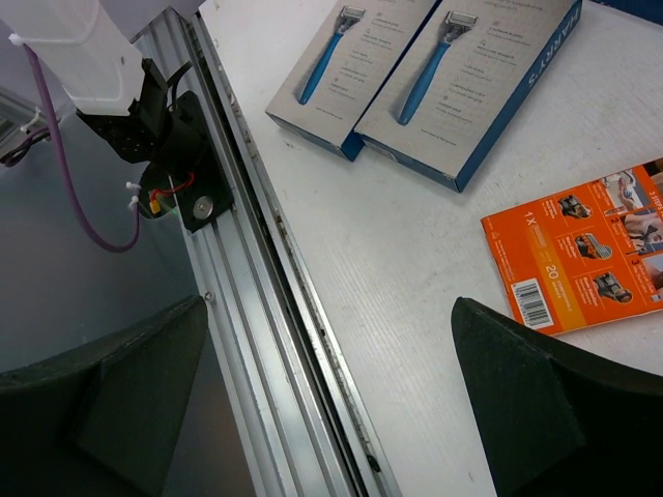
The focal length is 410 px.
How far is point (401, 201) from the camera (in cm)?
38.1
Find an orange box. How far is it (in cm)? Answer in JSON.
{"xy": [578, 251], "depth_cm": 28.5}
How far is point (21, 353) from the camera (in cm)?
56.6
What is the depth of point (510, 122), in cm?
35.7
